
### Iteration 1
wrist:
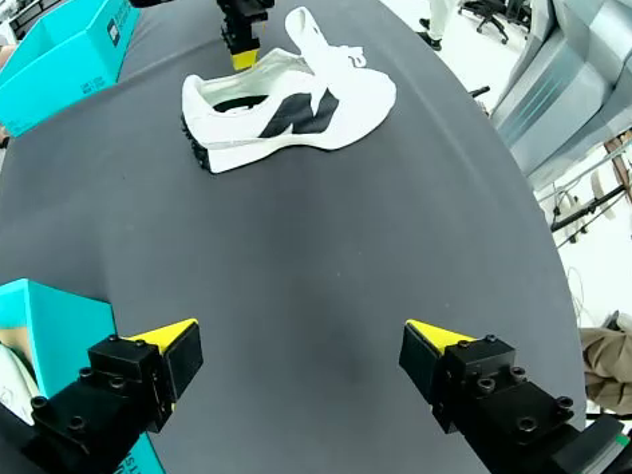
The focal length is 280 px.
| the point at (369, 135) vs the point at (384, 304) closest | The point at (384, 304) |

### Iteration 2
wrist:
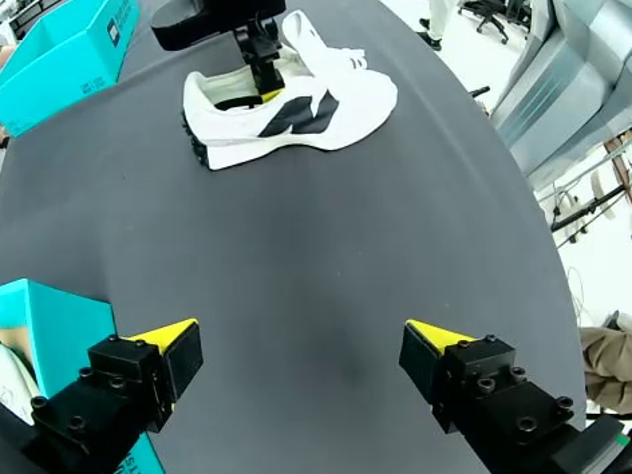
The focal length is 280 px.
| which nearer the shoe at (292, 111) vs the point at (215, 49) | The shoe at (292, 111) |

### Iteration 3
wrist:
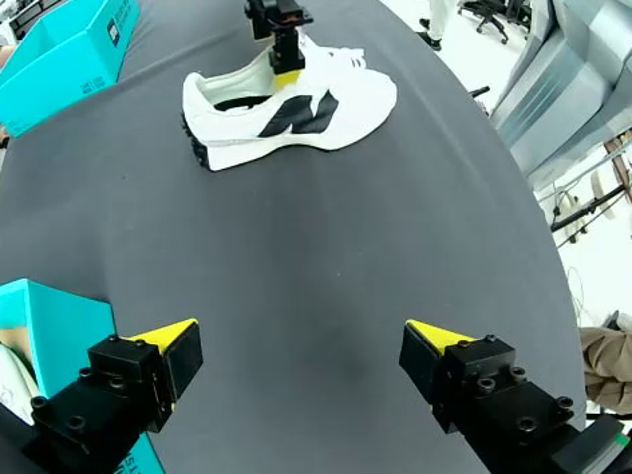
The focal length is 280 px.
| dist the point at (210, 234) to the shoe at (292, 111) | 7 inches |
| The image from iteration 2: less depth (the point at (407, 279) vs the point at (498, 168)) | The point at (407, 279) |

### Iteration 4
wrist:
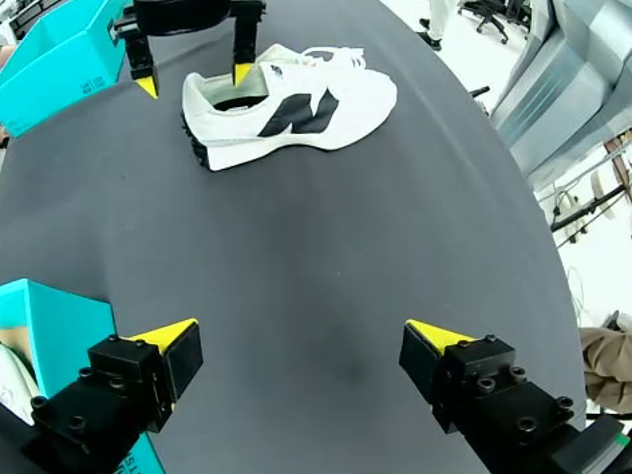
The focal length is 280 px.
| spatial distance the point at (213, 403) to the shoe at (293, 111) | 13 inches |
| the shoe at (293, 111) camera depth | 12 inches |
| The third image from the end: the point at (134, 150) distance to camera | 13 inches |
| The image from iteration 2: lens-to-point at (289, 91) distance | 11 inches |
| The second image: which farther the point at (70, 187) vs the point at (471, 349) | The point at (70, 187) |
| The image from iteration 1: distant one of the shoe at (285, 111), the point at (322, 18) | The point at (322, 18) |
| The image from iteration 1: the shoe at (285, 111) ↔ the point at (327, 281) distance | 8 inches |
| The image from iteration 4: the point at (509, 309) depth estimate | 13 inches |
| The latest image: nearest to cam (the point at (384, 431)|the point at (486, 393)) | The point at (486, 393) |
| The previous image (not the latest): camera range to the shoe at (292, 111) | 12 inches |
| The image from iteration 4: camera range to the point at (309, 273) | 12 inches |
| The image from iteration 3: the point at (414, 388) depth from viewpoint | 11 inches |
